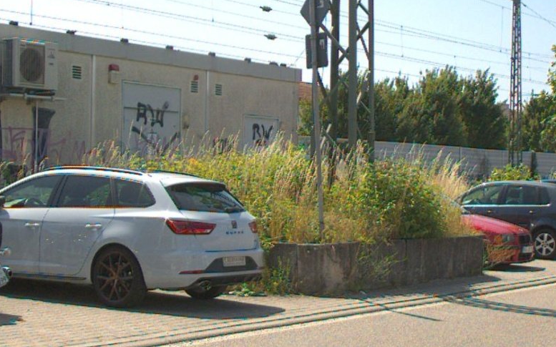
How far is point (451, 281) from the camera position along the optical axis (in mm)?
16897

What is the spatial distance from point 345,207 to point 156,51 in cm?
678

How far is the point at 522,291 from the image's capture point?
659 inches

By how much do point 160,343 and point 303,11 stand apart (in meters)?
5.99

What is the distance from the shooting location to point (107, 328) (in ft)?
35.9

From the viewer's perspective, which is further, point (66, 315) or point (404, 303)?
point (404, 303)

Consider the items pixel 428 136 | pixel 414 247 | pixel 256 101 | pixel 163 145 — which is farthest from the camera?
pixel 428 136

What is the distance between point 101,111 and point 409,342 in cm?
1038

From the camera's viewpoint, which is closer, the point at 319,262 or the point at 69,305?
the point at 69,305

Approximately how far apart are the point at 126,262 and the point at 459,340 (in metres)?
3.74

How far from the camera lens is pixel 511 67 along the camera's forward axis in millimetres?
73100

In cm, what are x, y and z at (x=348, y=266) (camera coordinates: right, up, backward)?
(90, -112, -1457)

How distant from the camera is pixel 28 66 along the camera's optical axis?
59.5 feet

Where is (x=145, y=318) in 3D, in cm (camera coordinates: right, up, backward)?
(-133, -140, -1166)

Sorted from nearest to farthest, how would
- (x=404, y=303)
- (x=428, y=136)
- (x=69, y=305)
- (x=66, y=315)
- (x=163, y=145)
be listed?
(x=66, y=315)
(x=69, y=305)
(x=404, y=303)
(x=163, y=145)
(x=428, y=136)

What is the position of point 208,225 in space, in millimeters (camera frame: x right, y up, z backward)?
(-740, -522, -12304)

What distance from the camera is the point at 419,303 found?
1438cm

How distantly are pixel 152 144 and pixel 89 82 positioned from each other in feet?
6.09

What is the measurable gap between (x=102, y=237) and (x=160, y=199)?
2.52 feet

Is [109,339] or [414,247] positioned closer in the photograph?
[109,339]

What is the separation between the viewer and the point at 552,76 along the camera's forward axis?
32.8 meters

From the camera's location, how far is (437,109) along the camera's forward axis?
73.7m

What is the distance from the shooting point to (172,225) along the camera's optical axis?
1213 centimetres
